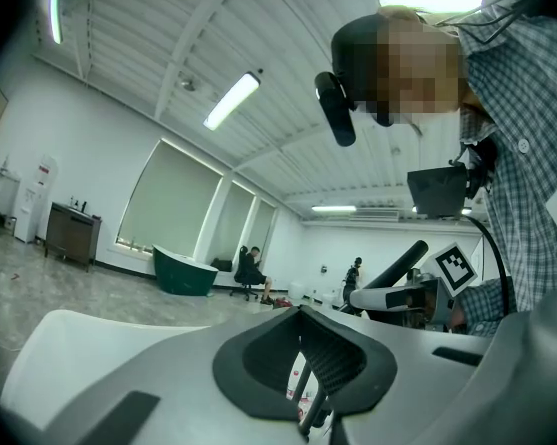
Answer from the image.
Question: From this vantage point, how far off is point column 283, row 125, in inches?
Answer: 88.3 inches

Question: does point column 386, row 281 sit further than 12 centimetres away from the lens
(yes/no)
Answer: Yes

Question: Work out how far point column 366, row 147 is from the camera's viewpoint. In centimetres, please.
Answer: 207.2 centimetres

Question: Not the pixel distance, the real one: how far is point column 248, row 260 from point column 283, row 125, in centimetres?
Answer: 290.5 centimetres

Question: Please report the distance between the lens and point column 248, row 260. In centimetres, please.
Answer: 351.5 centimetres

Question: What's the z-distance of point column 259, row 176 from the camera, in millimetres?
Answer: 3939 millimetres

